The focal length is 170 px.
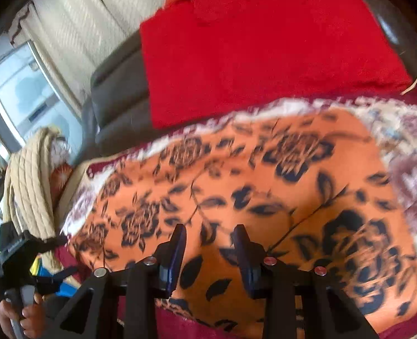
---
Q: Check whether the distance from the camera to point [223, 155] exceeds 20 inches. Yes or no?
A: No
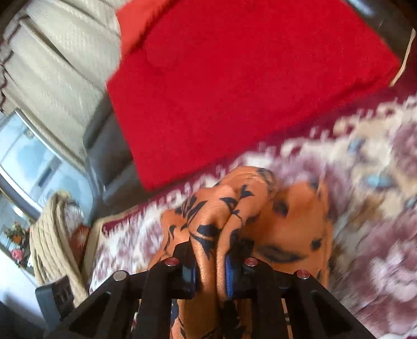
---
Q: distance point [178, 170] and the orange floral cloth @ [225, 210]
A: Approx. 15.1 inches
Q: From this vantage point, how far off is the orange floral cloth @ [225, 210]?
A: Approx. 4.1 inches
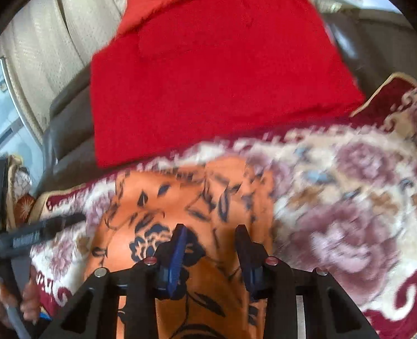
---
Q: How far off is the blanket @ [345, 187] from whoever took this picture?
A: Approx. 6.8 inches
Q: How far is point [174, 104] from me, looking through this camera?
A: Approx. 17.2 inches
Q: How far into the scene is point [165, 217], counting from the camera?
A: Approx. 5.9 inches
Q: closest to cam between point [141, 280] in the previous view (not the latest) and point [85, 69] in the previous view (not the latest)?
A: Point [141, 280] in the previous view (not the latest)
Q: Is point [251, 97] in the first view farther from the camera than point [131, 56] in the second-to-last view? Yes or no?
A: No
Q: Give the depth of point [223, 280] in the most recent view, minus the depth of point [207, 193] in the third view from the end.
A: -3.2 inches
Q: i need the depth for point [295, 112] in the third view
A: Approx. 14.1 inches
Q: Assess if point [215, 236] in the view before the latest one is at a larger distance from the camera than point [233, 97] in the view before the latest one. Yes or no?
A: No
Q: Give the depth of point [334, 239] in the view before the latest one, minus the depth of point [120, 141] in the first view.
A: -20.2 inches
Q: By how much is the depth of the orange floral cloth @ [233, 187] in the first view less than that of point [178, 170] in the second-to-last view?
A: 12.2 inches
